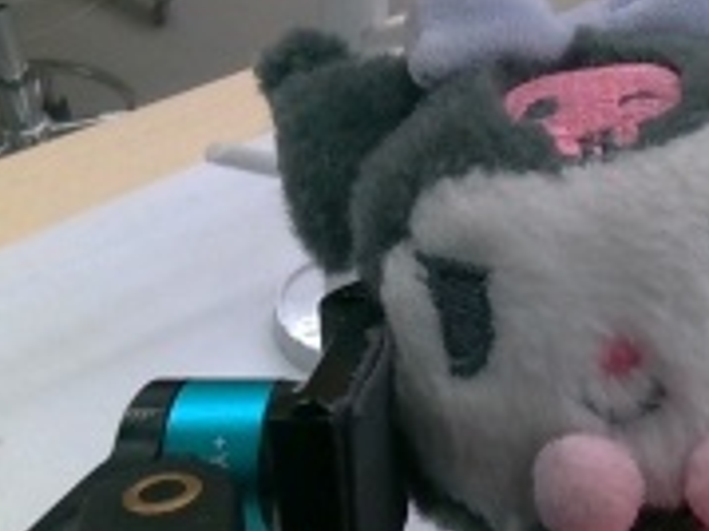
Along the camera's viewing axis, the spot at [124, 168] is 45.9 cm out.
How much farther the spot at [172, 227] is than the spot at [607, 223] from the camera: 33.3 cm.
Ranking the spot at [156, 168] and the fuzzy plush toy at pixel [611, 318] by depth, the farther comes out as the spot at [156, 168].
The 3D distance between the spot at [607, 223] and the fuzzy plush toy at pixel [611, 318] comes to 0.8 cm.
distance from the spot at [124, 168] to the spot at [156, 168] is roughly 1.5 cm
